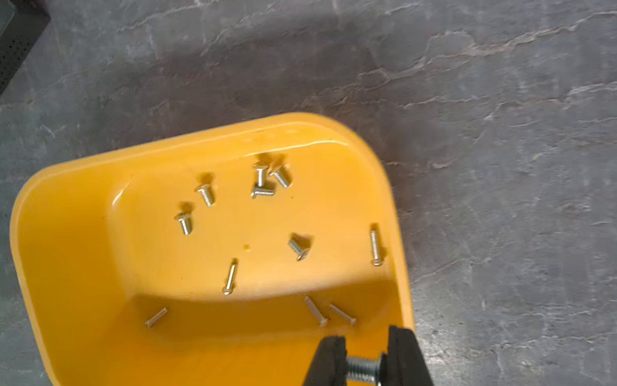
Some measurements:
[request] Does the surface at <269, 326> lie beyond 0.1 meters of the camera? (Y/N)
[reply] Y
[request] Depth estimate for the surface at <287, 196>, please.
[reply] 26.1 centimeters
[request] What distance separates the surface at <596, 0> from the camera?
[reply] 17.8 centimeters
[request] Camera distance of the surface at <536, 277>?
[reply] 22.0 centimeters
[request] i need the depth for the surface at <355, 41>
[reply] 22.8 centimeters
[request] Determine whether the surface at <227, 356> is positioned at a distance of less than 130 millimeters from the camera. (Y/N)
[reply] N
